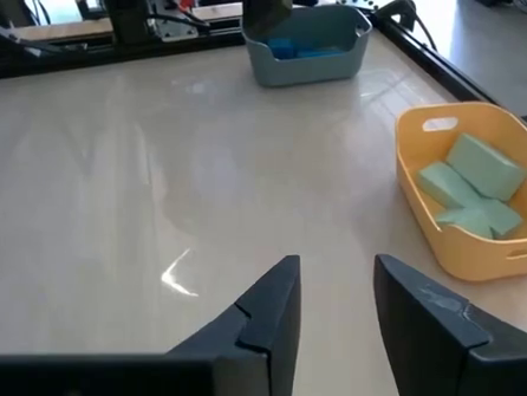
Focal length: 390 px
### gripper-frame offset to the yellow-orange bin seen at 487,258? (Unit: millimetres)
right 104 mm, down 60 mm and forward 123 mm

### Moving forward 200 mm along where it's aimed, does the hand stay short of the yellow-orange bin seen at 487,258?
no

